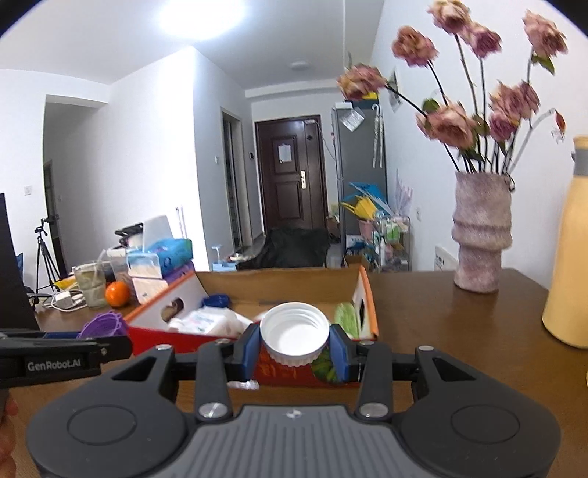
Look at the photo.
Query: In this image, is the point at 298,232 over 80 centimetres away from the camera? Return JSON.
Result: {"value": true}
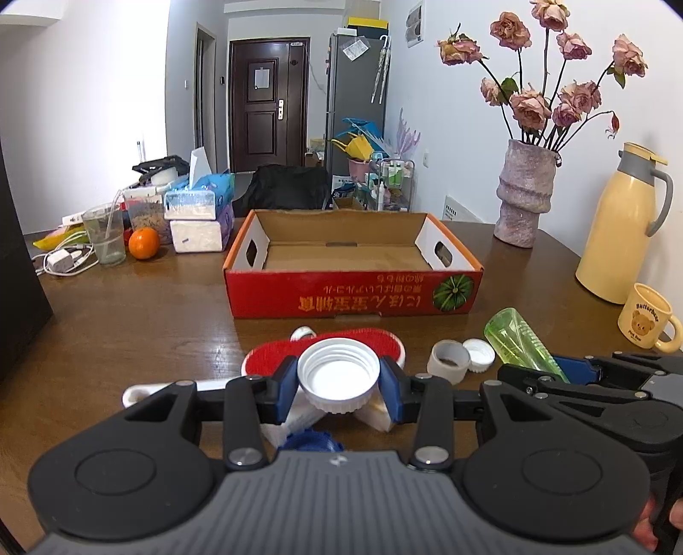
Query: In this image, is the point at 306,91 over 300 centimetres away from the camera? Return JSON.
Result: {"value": true}
